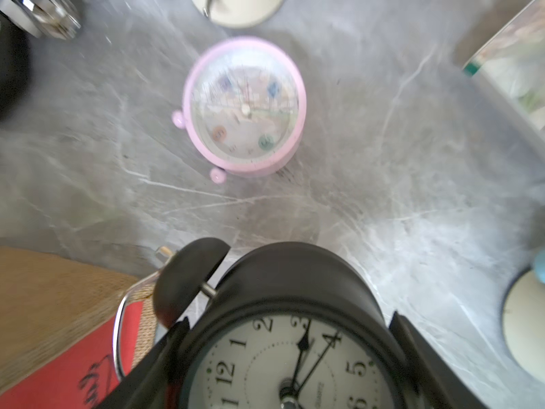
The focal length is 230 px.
farther target (the point at (x=154, y=374), the point at (x=417, y=33))	the point at (x=417, y=33)
farther target (the point at (x=543, y=87), the point at (x=114, y=16))	the point at (x=114, y=16)
point-to-point distance the point at (x=417, y=33)–the point at (x=371, y=79)	49 millimetres
distance camera to the point at (x=541, y=360)	162 millimetres
camera range to the point at (x=371, y=79)	180 millimetres
